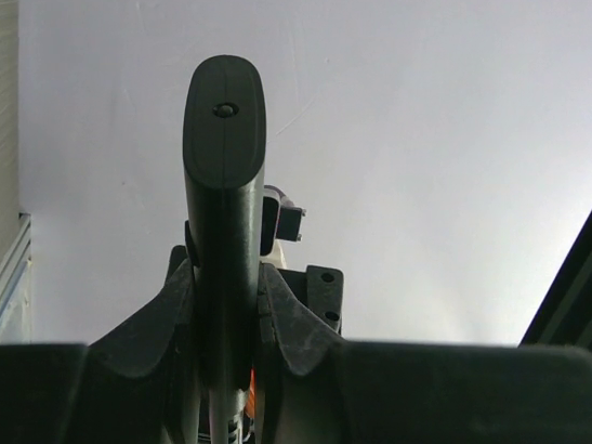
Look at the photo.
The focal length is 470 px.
Out of the point at <566, 178> and the point at <550, 38>, which is closer in?
point at <550, 38>
Out of the point at <587, 277> and the point at <150, 112>, which is closer in?
point at <150, 112>
Out of the point at <195, 164> and the point at <41, 198>, which is closer in?
point at <195, 164>
how far between the point at <566, 178> and the point at <587, 277>
Report lengths in millimetres. Digits only.
1631
What is the distance between the camera and the point at <97, 269> (millimetres)? Digits only.
683
Distance, the point at <41, 198> to the point at <550, 38> (millimetres)? Digits only.
753
The point at <195, 164> and the point at <150, 112>: distance (millimetres)? Digits only.
564
